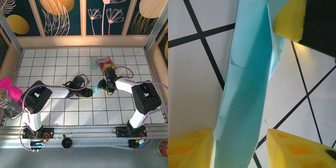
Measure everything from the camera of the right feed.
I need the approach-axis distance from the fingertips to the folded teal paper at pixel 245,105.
2.0 centimeters
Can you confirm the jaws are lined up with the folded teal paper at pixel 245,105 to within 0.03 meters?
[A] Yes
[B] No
[A]
